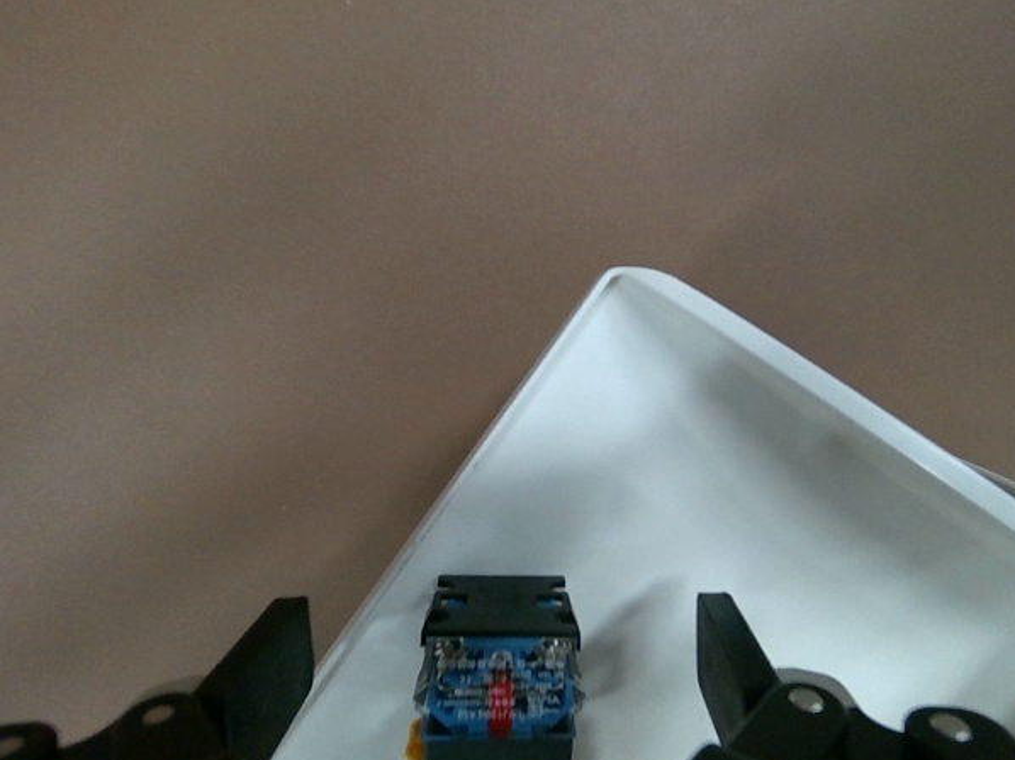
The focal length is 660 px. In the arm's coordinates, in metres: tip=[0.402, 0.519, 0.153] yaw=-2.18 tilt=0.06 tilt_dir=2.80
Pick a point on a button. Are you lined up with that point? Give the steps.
Button: pixel (501, 679)
Spot straight below the gripper: (503, 606)
Offset right in the picture ≈ 0.000 m
Offset up in the picture ≈ -0.004 m
Picture right, in the arm's axes = (cos(yaw), sin(yaw)) = (cos(-2.18), sin(-2.18)) = (-0.572, -0.820)
Picture up, in the arm's axes = (-sin(yaw), cos(yaw)) = (0.820, -0.572)
Move = offset right * picture right + offset up * picture up = 0.000 * (-0.572, -0.820) + (-0.004) * (0.820, -0.572) = (-0.003, 0.002) m
New position = tip + move = (0.402, 0.519) + (-0.003, 0.002) = (0.399, 0.521) m
Length of the move = sqrt((-0.003)^2 + 0.002^2) = 0.004 m
Lined up (within 0.02 m)? 0.004 < 0.02, so yes
